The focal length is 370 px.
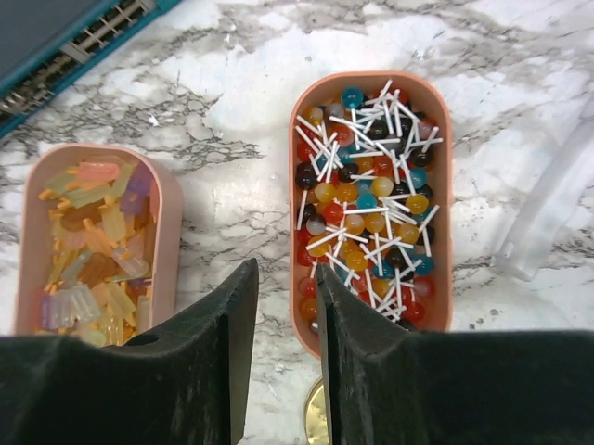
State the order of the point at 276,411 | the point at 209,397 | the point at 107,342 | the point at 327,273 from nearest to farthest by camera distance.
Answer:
the point at 209,397 → the point at 327,273 → the point at 107,342 → the point at 276,411

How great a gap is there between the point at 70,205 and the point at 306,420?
9.18 inches

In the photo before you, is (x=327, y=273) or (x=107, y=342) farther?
(x=107, y=342)

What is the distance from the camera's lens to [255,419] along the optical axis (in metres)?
0.280

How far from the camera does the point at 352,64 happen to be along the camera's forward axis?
0.273m

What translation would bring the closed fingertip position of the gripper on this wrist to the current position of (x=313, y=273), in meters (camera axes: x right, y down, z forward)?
(0.015, 0.016, 0.115)

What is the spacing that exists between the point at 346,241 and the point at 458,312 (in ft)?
0.329

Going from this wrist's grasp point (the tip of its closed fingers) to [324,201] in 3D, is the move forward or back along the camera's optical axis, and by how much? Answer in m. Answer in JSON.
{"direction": "forward", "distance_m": 0.102}

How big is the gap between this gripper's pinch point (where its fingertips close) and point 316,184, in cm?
11.4

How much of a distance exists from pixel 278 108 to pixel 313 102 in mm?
43

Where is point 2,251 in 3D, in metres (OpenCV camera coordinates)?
(-0.246, 0.022, 0.297)

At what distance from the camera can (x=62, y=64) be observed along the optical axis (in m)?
0.269

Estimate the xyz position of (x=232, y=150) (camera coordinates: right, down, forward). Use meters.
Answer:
(-0.052, -0.058, 0.281)

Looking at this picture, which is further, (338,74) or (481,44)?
(481,44)

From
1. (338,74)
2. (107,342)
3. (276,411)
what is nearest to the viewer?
(338,74)

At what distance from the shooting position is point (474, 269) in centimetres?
26.7

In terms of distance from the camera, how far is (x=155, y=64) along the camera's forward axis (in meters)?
0.286

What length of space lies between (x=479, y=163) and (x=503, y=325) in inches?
4.76

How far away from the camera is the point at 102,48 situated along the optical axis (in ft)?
0.918

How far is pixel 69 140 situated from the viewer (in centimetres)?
29.2

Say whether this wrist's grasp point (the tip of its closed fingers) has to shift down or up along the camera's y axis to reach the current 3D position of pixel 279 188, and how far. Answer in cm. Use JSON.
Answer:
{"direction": "up", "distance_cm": 4.7}

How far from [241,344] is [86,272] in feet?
0.652

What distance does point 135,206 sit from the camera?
0.854 ft

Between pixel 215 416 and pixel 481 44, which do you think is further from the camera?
pixel 481 44

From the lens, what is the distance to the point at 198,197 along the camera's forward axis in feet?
0.929

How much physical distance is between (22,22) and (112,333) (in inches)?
8.85

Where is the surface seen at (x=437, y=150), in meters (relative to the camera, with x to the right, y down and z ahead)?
(0.090, -0.049, 0.237)
